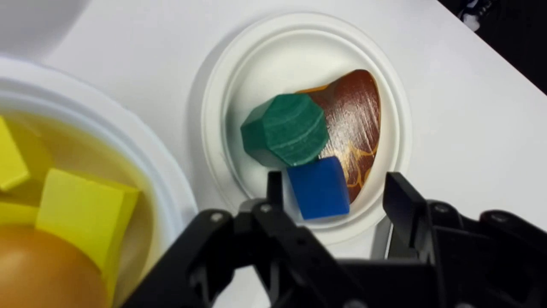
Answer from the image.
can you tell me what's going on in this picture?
a black gripper is positioned over a white surface with two round white dishes holding colorful blocks and other objects.
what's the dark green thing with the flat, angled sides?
it's a faceted block.
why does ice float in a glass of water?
ice is less dense than liquid water because water expands when it freezes.
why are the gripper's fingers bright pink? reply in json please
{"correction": "the gripper's fingers aren't pink, they're black"}
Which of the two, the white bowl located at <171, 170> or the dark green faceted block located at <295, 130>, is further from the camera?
dark green faceted block
